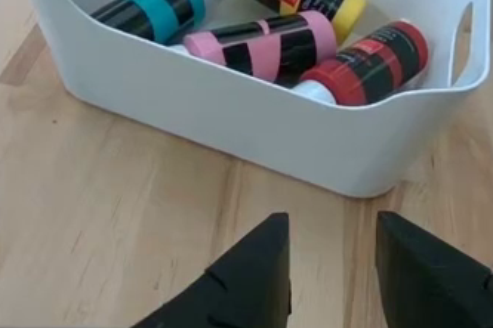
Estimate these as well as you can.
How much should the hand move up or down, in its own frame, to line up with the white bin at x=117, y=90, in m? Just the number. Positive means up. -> +0.006
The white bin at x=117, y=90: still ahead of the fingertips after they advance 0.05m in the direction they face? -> yes
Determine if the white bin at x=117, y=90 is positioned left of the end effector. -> yes
